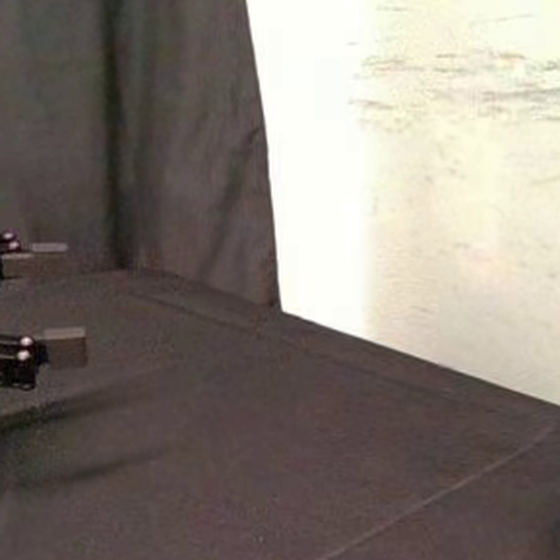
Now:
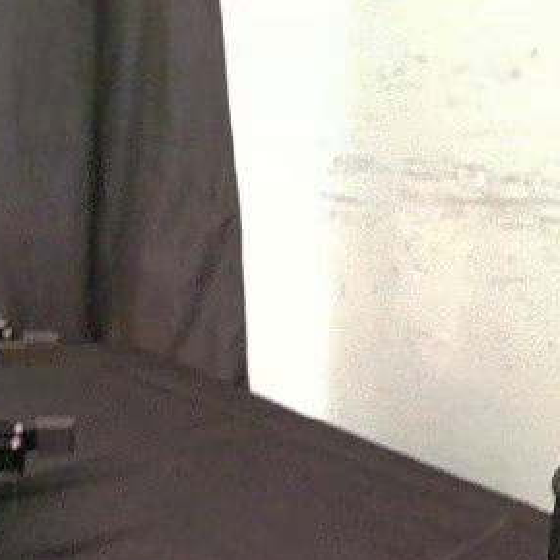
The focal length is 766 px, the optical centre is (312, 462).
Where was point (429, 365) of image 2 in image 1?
[468, 278]
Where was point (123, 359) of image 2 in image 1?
[149, 285]
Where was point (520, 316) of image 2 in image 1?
out of view
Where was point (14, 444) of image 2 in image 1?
[22, 356]
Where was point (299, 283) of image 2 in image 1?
[330, 201]
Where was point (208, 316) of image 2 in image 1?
[236, 238]
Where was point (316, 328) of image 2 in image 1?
[350, 247]
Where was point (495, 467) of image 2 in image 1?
[540, 384]
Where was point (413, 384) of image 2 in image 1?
[453, 300]
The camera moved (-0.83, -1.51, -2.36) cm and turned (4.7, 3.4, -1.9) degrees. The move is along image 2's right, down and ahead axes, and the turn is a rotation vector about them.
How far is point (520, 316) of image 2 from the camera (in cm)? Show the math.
Match in image 1: out of view, so can't triangulate
Depth by eye ≈ 80.0 cm
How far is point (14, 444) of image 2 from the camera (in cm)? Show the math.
Match in image 1: (22, 356)
Lens distortion: small
Corrected for the turn = (22, 356) rotated by (-4.7, -3.4, 1.9) degrees = (-26, 407)
Parallax in x = -26 − 14 = -40 px
Pixels from centre = -26 − 312 = -338 px
Depth = (focal length × move right − pixels from centre × move ahead) / parallax = (766 × (-0.83) − (-338) × (-2.36)) / (-40) = (-635.78 − 797.68) / (-40) = -1433.46 / (-40) = 35.8 cm
